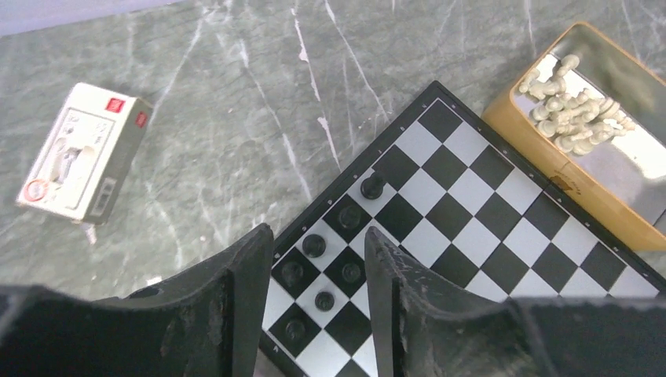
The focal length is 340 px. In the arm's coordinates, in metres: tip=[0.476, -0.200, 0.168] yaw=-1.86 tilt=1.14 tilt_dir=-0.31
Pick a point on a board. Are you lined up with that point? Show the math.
Board: pixel (473, 212)
Where the gripper would land if it went straight down: (315, 251)
Gap right in the image ≈ 0.138 m
Gap up in the image ≈ 0.036 m
Image right, in the arm's axes = (cos(yaw), sin(yaw)) = (cos(-1.86), sin(-1.86)) = (-0.285, -0.958)
Image up, in the arm's axes = (-sin(yaw), cos(yaw)) = (0.958, -0.285)
Move = gap right × image right + gap up × image up = 0.138 × (-0.285, -0.958) + 0.036 × (0.958, -0.285) = (-0.005, -0.142) m
New position = tip + move = (0.476, -0.200) + (-0.005, -0.142) = (0.471, -0.342) m
Distance to move = √((-0.005)² + (-0.142)²) = 0.142 m
Lined up (within 0.02 m)? 0.142 ≥ 0.02, so no
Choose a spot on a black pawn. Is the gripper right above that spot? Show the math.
Black pawn: pixel (373, 184)
Where the gripper would land if it went straight down: (315, 251)
Gap right in the image ≈ 0.046 m
Gap up in the image ≈ 0.054 m
Image right, in the arm's axes = (cos(yaw), sin(yaw)) = (cos(-1.86), sin(-1.86)) = (-0.285, -0.958)
Image up, in the arm's axes = (-sin(yaw), cos(yaw)) = (0.958, -0.285)
Move = gap right × image right + gap up × image up = 0.046 × (-0.285, -0.958) + 0.054 × (0.958, -0.285) = (0.039, -0.059) m
New position = tip + move = (0.476, -0.200) + (0.039, -0.059) = (0.515, -0.259) m
Distance to move = √(0.039² + (-0.059)²) = 0.071 m
Lined up (within 0.02 m)? 0.071 ≥ 0.02, so no
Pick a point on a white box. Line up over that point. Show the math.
White box: pixel (70, 188)
Where the gripper would land if it went straight down: (315, 251)
Gap right in the image ≈ -0.197 m
Gap up in the image ≈ 0.044 m
Image right, in the arm's axes = (cos(yaw), sin(yaw)) = (cos(-1.86), sin(-1.86)) = (-0.285, -0.958)
Image up, in the arm's axes = (-sin(yaw), cos(yaw)) = (0.958, -0.285)
Move = gap right × image right + gap up × image up = -0.197 × (-0.285, -0.958) + 0.044 × (0.958, -0.285) = (0.098, 0.176) m
New position = tip + move = (0.476, -0.200) + (0.098, 0.176) = (0.574, -0.024) m
Distance to move = √(0.098² + 0.176²) = 0.201 m
Lined up already (within 0.02 m)? 0.201 ≥ 0.02, so no
